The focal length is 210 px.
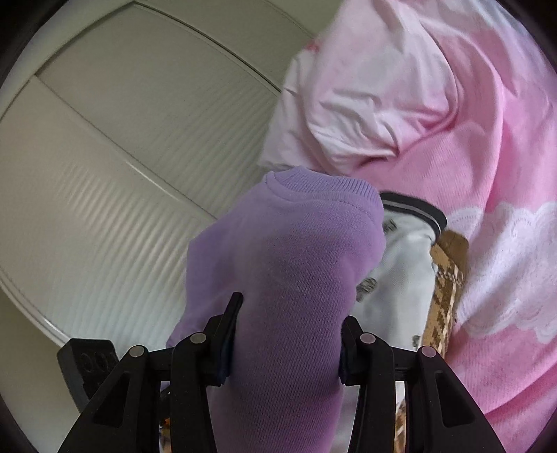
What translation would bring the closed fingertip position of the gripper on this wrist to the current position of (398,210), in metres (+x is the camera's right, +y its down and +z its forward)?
(0.095, -0.060, 0.028)

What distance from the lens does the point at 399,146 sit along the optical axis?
0.881 feet

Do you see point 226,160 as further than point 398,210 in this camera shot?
Yes

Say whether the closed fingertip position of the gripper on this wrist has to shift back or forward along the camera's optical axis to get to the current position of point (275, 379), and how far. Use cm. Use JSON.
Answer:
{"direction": "back", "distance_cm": 5.7}

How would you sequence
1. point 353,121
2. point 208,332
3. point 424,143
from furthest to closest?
point 353,121
point 424,143
point 208,332

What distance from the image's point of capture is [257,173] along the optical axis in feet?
3.45

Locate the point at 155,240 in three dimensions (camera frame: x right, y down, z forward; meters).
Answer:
(-0.523, 0.008, 0.774)

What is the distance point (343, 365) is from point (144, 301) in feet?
3.05

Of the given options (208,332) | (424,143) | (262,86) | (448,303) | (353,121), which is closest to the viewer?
(208,332)

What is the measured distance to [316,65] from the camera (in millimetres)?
255

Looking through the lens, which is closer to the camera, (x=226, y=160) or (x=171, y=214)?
(x=171, y=214)

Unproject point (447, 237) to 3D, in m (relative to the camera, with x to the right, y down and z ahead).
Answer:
(0.162, -0.001, 0.165)

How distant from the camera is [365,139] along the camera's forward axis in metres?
0.28

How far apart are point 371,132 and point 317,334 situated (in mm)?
298

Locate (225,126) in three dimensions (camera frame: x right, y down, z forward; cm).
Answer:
(-27.9, -55.5, 92.9)

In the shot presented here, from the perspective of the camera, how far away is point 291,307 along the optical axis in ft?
0.28

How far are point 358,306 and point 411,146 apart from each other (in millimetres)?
247

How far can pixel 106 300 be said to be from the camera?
0.64 metres

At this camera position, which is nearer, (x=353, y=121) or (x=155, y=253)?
(x=353, y=121)

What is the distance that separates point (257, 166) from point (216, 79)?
21.69 inches

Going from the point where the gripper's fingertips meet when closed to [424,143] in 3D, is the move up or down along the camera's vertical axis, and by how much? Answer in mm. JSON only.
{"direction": "up", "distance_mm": 168}

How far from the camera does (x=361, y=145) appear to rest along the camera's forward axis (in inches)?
11.42

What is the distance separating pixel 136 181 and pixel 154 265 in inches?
14.18

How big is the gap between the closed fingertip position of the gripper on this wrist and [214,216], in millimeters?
868

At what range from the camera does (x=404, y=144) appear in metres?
0.26

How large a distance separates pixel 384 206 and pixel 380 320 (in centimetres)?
9.6

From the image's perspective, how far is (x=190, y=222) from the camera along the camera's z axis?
0.86 meters
